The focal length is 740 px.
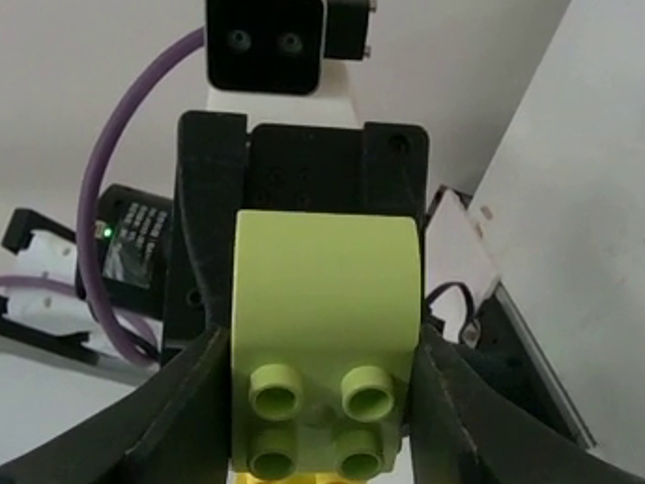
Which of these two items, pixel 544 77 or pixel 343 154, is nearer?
pixel 343 154

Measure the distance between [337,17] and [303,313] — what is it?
0.166m

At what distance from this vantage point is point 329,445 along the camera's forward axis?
137mm

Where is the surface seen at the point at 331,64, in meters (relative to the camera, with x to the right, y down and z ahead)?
(0.004, -0.068, 0.282)

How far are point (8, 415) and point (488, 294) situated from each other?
0.558m

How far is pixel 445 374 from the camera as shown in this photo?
0.369ft

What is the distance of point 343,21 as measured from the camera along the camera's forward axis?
0.869ft

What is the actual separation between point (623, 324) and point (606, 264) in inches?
1.96

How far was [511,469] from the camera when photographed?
75 millimetres

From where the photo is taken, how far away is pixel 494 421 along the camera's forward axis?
0.303ft

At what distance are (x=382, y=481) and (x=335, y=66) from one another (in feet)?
1.713

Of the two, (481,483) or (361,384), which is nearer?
(481,483)

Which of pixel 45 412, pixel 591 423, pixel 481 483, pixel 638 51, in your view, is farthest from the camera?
pixel 45 412

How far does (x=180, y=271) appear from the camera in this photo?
245mm

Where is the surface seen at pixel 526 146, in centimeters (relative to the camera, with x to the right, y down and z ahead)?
(17.8, -8.3, 64.0)

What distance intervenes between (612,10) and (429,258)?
0.310 meters

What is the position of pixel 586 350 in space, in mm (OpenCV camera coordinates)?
(168, 69, 463)

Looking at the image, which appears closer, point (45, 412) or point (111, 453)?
point (111, 453)

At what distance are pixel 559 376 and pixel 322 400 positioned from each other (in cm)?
38.8

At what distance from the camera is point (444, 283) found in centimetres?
71.3

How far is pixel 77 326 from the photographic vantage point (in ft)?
1.701

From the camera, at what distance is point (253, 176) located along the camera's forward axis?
25.4cm

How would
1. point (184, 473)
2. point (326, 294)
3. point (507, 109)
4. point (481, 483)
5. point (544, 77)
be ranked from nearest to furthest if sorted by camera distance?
point (481, 483)
point (184, 473)
point (326, 294)
point (544, 77)
point (507, 109)
